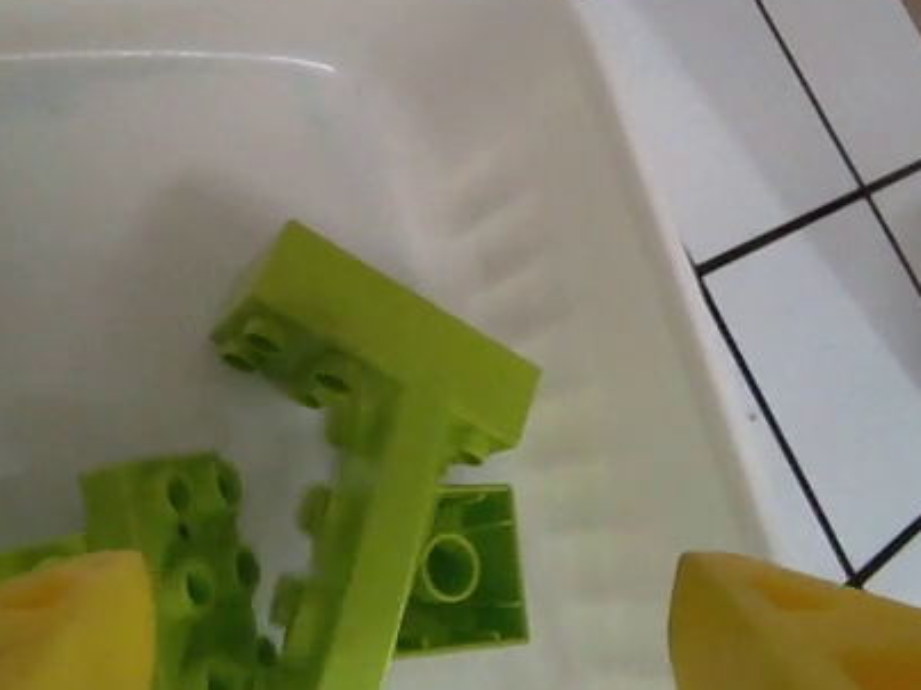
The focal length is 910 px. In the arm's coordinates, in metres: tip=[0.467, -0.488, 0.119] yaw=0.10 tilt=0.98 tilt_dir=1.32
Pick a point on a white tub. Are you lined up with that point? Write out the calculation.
White tub: pixel (19, 60)
Where the gripper would land if it went straight down: (200, 626)
Gap right in the image ~ -0.047 m
Gap up in the image ~ 0.113 m
Image right, in the arm's axes = (cos(yaw), sin(yaw)) = (cos(0.10), sin(0.10)) = (0.995, 0.100)
Image up, in the arm's axes = (-sin(yaw), cos(yaw)) = (-0.100, 0.995)
Move = gap right * image right + gap up * image up = -0.047 * (0.995, 0.100) + 0.113 * (-0.100, 0.995) = (-0.058, 0.108) m
Target = tip + move = (0.467, -0.488) + (-0.058, 0.108) = (0.409, -0.380) m
Distance to move = sqrt((-0.058)**2 + 0.108**2) = 0.123 m
Lined up (within 0.02 m)? 0.123 >= 0.02, so no
